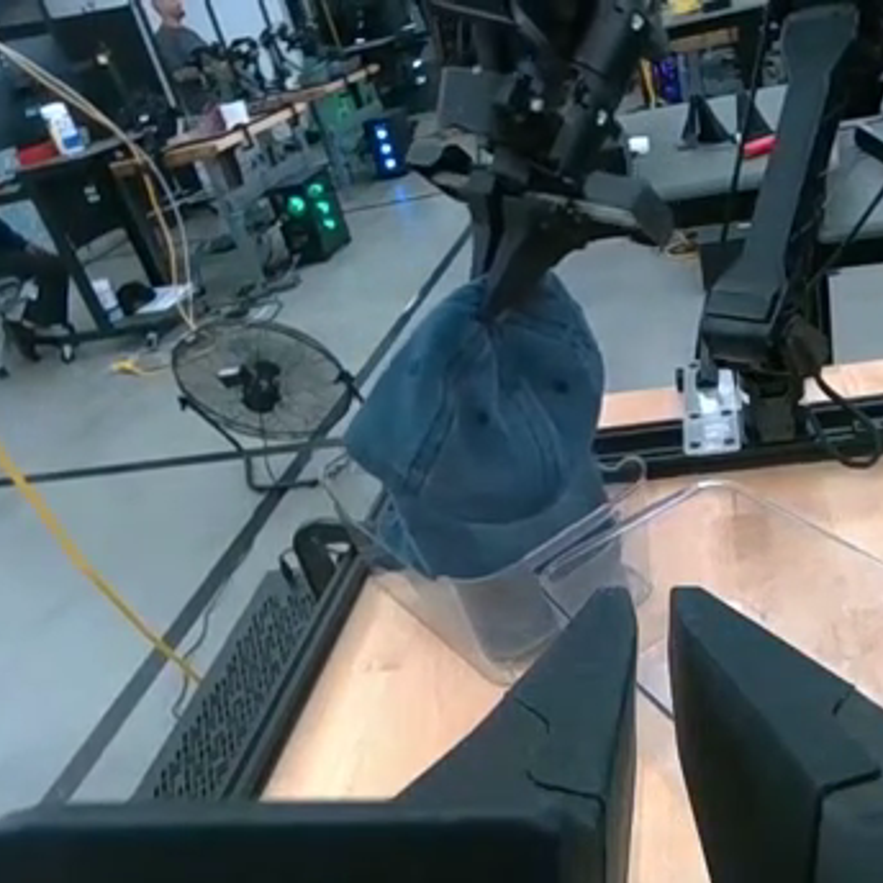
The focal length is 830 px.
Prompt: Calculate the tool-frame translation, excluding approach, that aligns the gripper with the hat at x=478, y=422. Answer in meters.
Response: 0.063 to the left, 0.094 down

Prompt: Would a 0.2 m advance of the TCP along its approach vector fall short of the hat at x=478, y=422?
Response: yes

